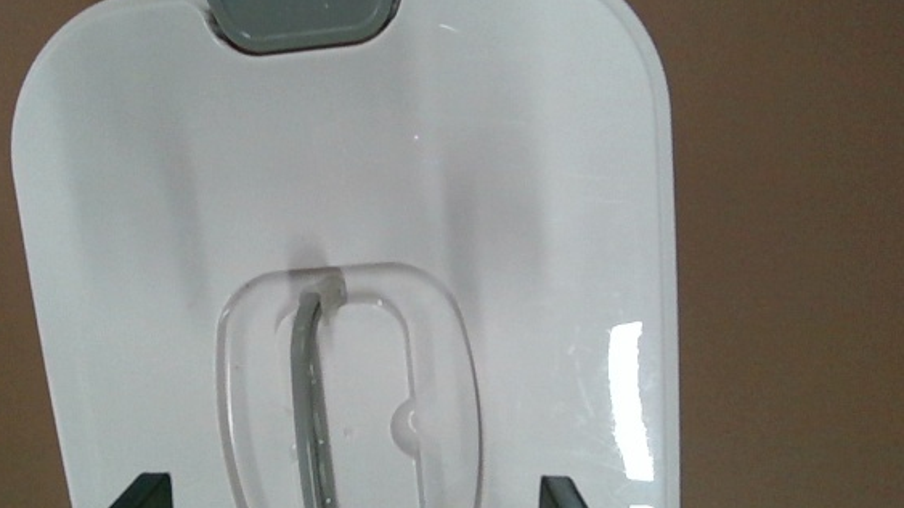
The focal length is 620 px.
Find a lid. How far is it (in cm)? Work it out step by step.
Location: (366, 270)
Edge pixels: (43, 354), (673, 276)
Apparent size = √((673 - 43)² + (354 - 276)²) = 635 px
Real size ≈ 23.2 cm
Distance = focal length × real size / apparent size = 620 × 23.2 / 635 = 22.7 cm
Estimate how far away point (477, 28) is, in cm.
19.9
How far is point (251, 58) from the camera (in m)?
0.207
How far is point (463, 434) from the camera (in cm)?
22.7
